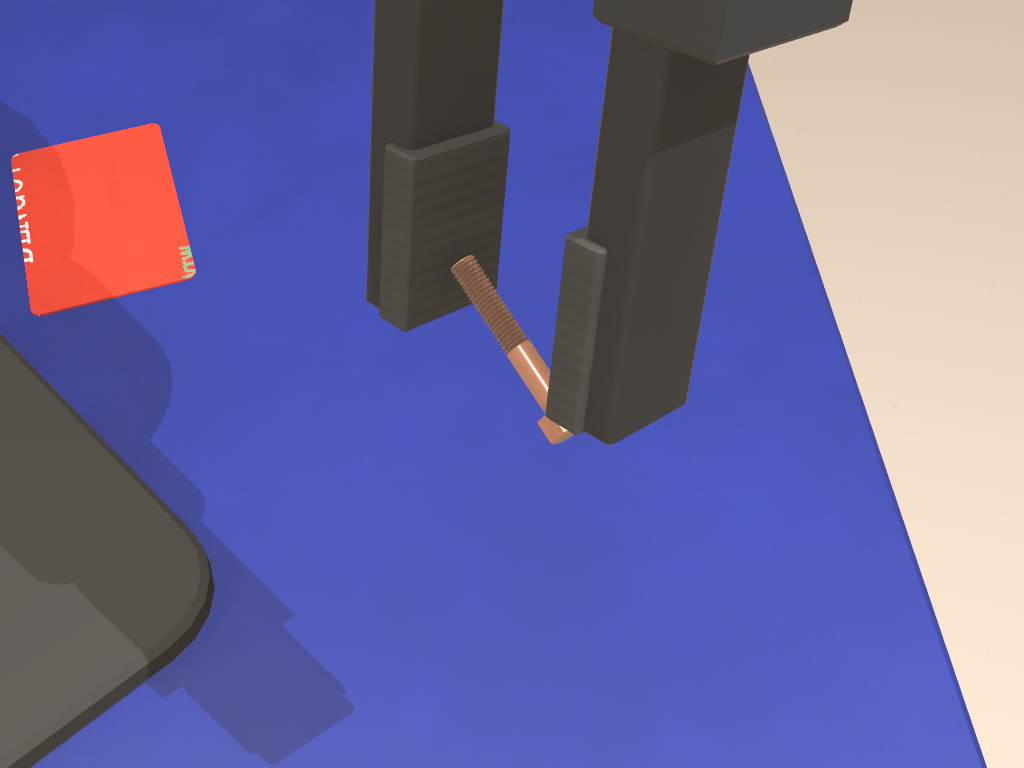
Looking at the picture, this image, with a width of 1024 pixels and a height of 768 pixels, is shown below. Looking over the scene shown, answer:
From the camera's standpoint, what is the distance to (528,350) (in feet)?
0.768

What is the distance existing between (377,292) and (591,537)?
0.501 feet

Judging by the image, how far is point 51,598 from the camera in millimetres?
357

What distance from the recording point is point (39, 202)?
0.475m

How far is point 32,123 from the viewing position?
19.90 inches

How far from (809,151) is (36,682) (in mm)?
1686

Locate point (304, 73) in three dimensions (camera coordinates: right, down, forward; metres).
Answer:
(-0.079, -0.119, 0.520)

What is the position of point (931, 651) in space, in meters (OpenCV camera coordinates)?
(0.108, 0.069, 0.349)

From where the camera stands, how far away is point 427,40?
0.705ft

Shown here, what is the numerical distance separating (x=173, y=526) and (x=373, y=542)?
0.179 feet

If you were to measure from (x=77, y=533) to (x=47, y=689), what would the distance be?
4.7cm

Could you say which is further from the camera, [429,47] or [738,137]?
[738,137]

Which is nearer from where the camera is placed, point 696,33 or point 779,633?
point 696,33

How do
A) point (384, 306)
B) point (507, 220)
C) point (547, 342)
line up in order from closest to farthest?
point (384, 306) → point (547, 342) → point (507, 220)

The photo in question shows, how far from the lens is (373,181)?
0.232m

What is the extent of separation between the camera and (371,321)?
43.3 cm

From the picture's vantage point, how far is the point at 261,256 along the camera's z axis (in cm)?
45.4
